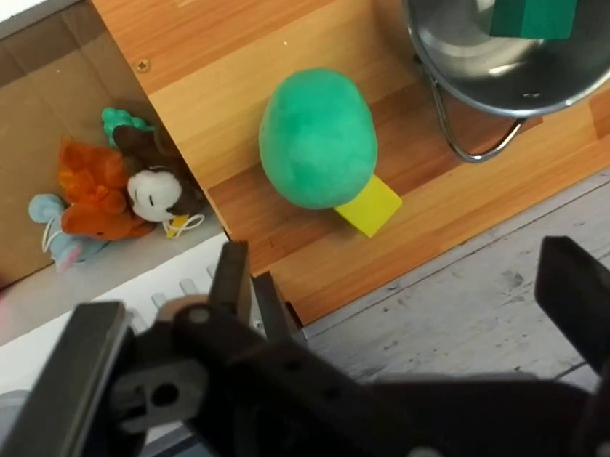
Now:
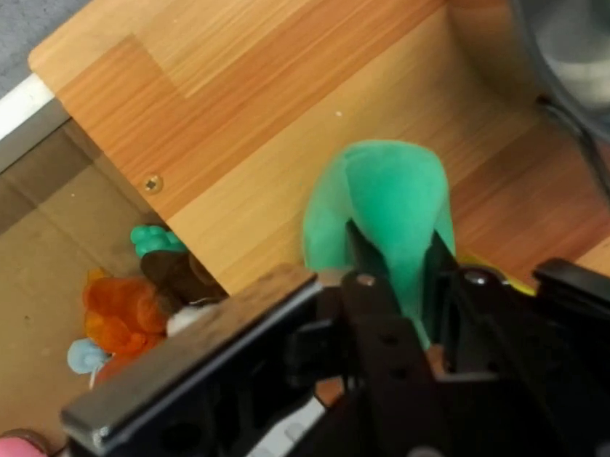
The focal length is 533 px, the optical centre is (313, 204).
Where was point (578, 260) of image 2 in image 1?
[434, 180]
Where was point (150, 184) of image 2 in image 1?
[141, 65]
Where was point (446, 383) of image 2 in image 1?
on the gripper
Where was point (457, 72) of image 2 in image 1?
[373, 31]
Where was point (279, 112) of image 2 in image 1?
[244, 32]
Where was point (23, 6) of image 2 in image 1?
out of view
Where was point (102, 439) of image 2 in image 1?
on the gripper
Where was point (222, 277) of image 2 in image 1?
[181, 145]
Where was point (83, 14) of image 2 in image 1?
out of view
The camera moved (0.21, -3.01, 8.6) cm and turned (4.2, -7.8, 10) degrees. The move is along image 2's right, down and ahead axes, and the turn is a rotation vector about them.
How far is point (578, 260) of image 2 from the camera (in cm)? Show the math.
Match in image 1: (434, 180)
Lens distortion: small
With the camera's turn undone = (434, 180) rotated by (-4.2, 7.8, -10) degrees = (510, 191)
Disparity in y = 191 - 260 = -69 px
Pixels from centre = 191 - 204 = -13 px
Depth = (focal length × move down - pixels from centre × move ahead) / disparity = (533 × (-3.01) - (-13) × 8.6) / (-69) = (-1604.33 - (-111.8)) / (-69) = -1492.53 / (-69) = 21.6 cm
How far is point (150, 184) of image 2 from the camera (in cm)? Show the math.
Match in image 1: (141, 65)
Lens distortion: small
With the camera's turn undone = (141, 65) rotated by (-4.2, 7.8, -10) degrees = (203, 134)
Disparity in x = 203 - 150 = 53 px
Pixels from centre = 203 - 313 = -110 px
Depth = (focal length × move right - pixels from centre × move ahead) / disparity = (533 × 0.21 - (-110) × 8.6) / 53 = (111.93 - (-946)) / 53 = 1057.93 / 53 = 20.0 cm
